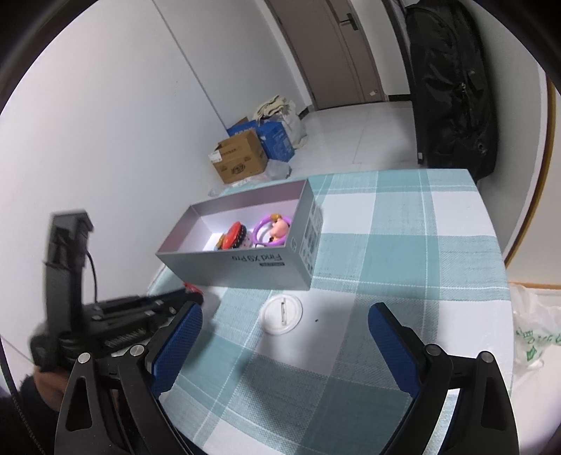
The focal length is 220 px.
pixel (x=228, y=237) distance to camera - 10.4 inches.
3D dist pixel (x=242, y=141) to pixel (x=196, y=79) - 23.4 inches.
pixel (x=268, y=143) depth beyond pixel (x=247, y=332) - 40.9 inches.
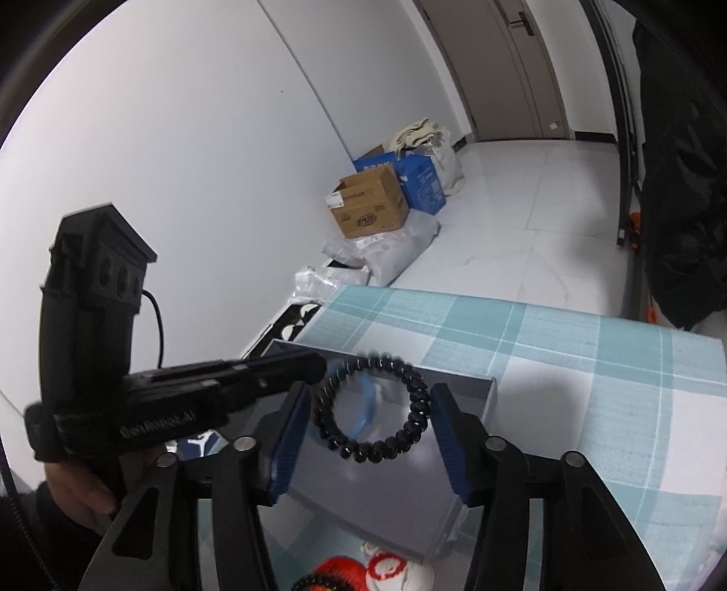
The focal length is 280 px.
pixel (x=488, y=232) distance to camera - 40.3 inches.
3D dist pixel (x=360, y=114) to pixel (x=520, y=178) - 36.0 inches.
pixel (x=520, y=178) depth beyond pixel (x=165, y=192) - 22.9 inches.
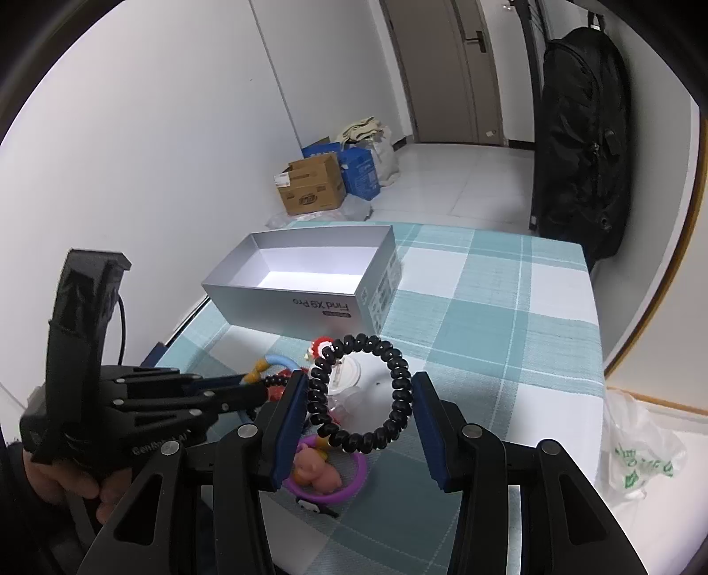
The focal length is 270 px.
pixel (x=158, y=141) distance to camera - 25.3 inches.
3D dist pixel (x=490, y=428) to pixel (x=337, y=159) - 51.9 inches.
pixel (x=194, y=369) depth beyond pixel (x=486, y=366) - 2.7 inches.
